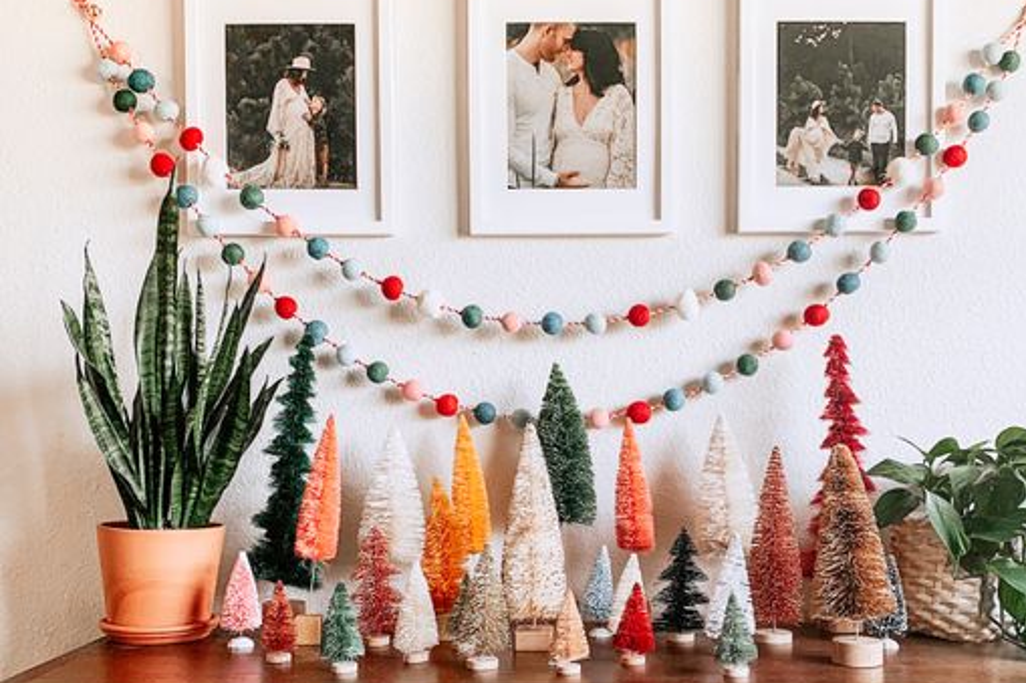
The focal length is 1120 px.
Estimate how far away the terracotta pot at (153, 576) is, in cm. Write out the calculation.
Edge pixels: (98, 559), (222, 559)
Real size ≈ 17.9 cm
Size in the image = 222 − 98 = 124 px
Distance from the camera = focal length × real size ÷ size in the image = 1120 × 17.9 ÷ 124 = 161.7 cm
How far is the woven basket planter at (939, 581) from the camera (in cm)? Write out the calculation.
Edge pixels: (915, 516), (955, 642)
Real size ≈ 19.3 cm
Size in the image = √((955 − 915)² + (642 − 516)²) = 132 px
Distance from the camera = focal length × real size ÷ size in the image = 1120 × 19.3 ÷ 132 = 163.8 cm
